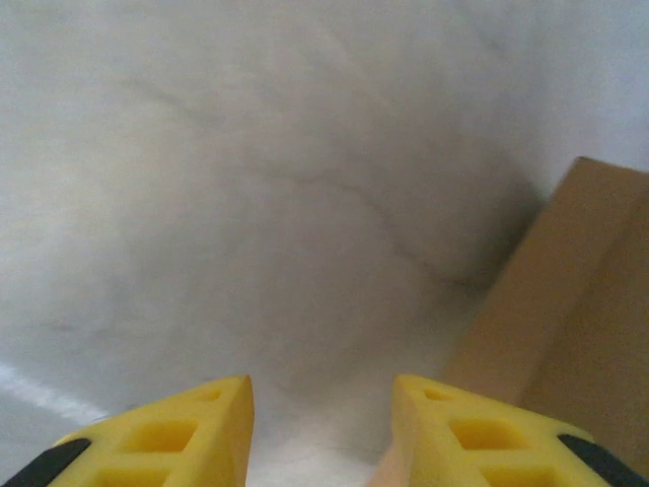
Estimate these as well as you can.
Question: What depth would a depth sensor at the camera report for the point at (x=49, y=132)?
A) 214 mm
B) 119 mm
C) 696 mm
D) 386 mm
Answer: B

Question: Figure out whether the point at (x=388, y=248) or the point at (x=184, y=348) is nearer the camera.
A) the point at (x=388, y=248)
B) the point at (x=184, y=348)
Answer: B

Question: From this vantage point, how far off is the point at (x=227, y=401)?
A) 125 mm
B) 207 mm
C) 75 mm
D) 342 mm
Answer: C

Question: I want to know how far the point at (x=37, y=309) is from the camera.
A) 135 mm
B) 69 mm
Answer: A

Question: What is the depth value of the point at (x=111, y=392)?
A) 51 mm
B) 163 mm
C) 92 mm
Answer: B

